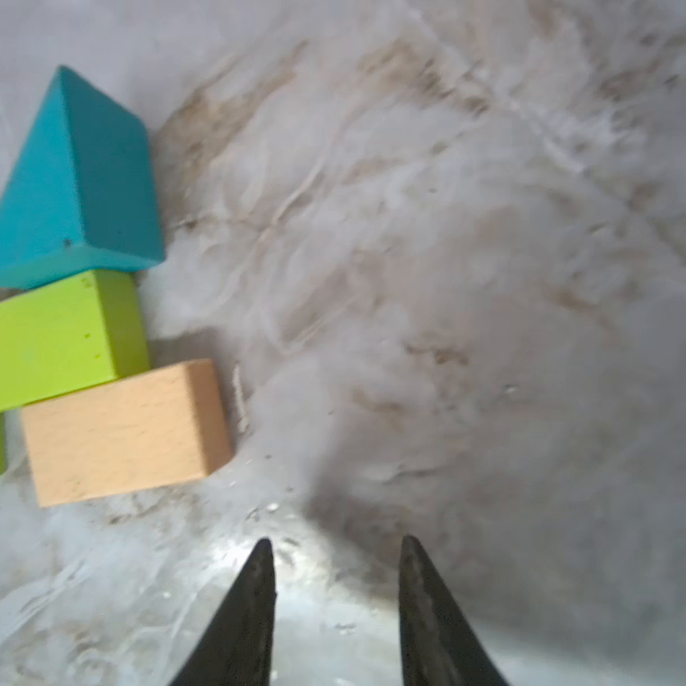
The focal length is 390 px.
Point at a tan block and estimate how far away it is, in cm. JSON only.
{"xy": [130, 434], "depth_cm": 10.6}
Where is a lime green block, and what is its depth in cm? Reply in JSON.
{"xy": [58, 339], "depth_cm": 11.0}
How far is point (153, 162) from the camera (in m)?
0.117
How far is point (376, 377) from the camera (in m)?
0.103
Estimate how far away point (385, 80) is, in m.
0.100
